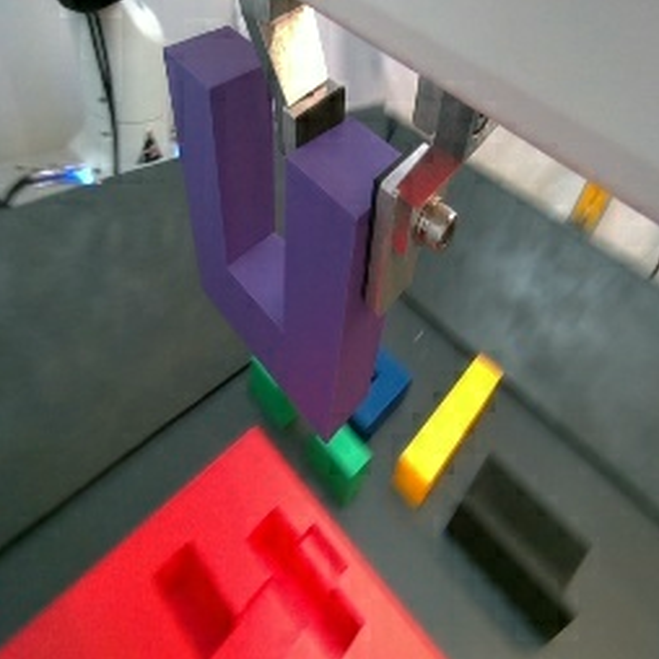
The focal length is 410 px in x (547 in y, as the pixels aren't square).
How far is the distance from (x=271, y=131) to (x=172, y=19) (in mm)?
897

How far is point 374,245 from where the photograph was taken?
12.2 cm

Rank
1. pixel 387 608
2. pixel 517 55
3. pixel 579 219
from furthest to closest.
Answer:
pixel 579 219 → pixel 387 608 → pixel 517 55

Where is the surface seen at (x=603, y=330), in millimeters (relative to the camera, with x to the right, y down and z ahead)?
(383, 1, 571)

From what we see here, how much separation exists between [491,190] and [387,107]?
0.27 metres

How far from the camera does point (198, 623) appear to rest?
0.34m

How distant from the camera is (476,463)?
510 mm

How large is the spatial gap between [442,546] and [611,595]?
0.617 ft

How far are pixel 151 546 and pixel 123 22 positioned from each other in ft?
1.49

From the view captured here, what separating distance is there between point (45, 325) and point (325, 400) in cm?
33.2

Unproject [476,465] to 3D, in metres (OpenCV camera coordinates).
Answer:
(0.182, 0.127, 0.507)

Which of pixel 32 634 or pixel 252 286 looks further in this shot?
pixel 32 634

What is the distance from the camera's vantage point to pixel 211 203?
17.7cm

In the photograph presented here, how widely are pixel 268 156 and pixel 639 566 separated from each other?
54.6 centimetres

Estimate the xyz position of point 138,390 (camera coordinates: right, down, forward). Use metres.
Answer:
(-0.202, 0.049, 0.425)

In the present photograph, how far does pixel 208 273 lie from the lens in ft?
0.69

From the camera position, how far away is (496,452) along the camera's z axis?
0.53m

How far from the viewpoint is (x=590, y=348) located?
57.2 centimetres

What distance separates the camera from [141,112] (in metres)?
0.54

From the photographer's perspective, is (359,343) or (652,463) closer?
(359,343)

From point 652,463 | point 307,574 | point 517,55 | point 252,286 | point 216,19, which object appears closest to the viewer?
point 517,55

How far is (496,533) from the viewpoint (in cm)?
40.0

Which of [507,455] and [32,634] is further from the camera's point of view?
[507,455]
